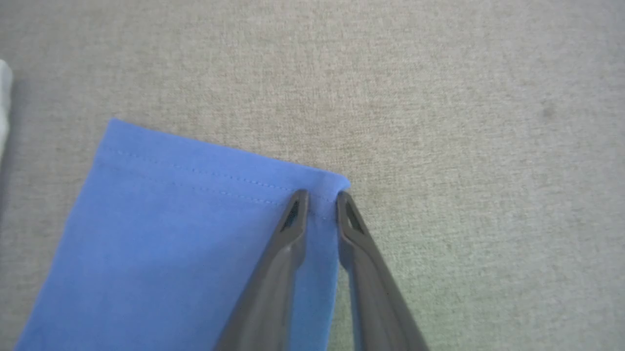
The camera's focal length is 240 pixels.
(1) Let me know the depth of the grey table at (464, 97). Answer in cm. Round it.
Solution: 11 cm.
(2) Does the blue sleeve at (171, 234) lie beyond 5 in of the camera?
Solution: No.
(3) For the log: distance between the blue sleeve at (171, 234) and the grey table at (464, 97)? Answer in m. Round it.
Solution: 0.14 m.
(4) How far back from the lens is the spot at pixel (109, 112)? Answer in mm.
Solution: 103 mm.
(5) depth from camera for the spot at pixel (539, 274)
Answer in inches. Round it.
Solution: 4 in.
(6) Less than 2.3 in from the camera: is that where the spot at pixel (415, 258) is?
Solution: No.
